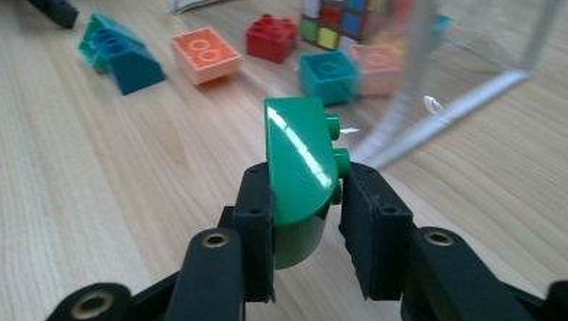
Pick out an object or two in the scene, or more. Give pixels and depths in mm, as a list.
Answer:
- green curved brick [299,166]: 92 mm

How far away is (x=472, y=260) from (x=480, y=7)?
0.37 metres

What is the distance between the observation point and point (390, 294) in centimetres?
7.8

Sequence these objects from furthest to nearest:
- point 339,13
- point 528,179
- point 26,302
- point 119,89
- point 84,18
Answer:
point 84,18 → point 339,13 → point 119,89 → point 528,179 → point 26,302

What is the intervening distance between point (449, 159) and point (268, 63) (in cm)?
14.7

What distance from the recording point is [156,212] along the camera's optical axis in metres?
0.16

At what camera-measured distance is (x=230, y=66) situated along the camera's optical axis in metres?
0.21

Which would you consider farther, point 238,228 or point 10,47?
point 10,47

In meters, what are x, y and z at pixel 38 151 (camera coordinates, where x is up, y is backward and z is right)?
(0.005, -0.180, -0.141)

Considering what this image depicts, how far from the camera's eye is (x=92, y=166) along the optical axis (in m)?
0.17

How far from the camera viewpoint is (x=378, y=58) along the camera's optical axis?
21.6 centimetres

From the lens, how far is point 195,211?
0.521ft

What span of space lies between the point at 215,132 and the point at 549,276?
7.33 inches

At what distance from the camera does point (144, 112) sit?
0.21 m

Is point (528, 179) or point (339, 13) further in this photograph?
point (339, 13)

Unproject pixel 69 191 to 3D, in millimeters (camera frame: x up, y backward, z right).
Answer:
(-16, -163, -112)

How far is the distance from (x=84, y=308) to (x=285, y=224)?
0.152 feet

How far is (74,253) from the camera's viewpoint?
14.1cm
